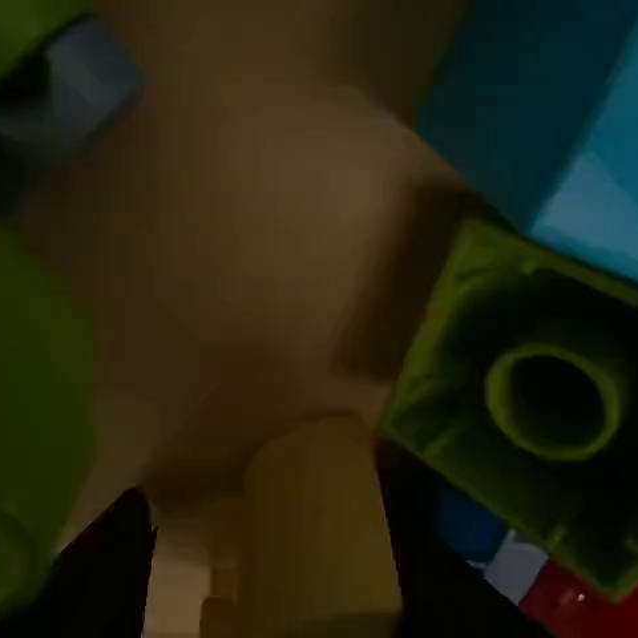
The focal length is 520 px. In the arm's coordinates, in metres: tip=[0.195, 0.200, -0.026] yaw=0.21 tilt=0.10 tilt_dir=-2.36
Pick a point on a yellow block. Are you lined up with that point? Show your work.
Yellow block: pixel (320, 533)
Spot straight below the gripper: (256, 512)
Offset right in the picture ≈ 0.010 m
Offset up in the picture ≈ 0.020 m, ignoring height (the point only appears below the landing spot because of the viewpoint)
Picture right, in the arm's axes = (cos(yaw), sin(yaw)) = (cos(0.21), sin(0.21)) = (0.978, 0.208)
Picture up, in the arm's axes = (-sin(yaw), cos(yaw)) = (-0.208, 0.978)
Move = offset right · picture right + offset up · picture up = 0.010 · (0.978, 0.208) + 0.020 · (-0.208, 0.978) = (0.006, 0.022) m
New position = tip + move = (0.195, 0.200) + (0.006, 0.022) = (0.201, 0.222) m
Length of the move = √(0.006² + 0.022²) = 0.023 m
Lined up (within 0.02 m)? 0.023 ≥ 0.02, so no
